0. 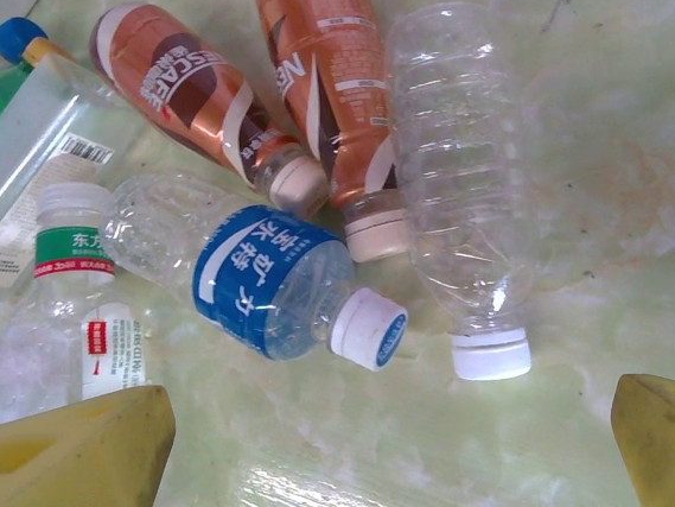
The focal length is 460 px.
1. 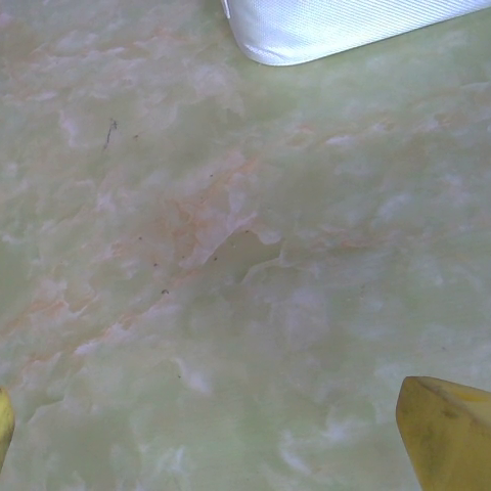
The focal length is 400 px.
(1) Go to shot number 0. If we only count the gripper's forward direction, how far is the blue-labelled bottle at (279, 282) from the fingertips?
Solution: The blue-labelled bottle at (279, 282): 9.1 centimeters.
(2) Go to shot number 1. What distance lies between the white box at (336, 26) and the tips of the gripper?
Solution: The fingertips are 24.9 centimeters from the white box at (336, 26).
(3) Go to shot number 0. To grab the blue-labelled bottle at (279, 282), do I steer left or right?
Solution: Left, I think.
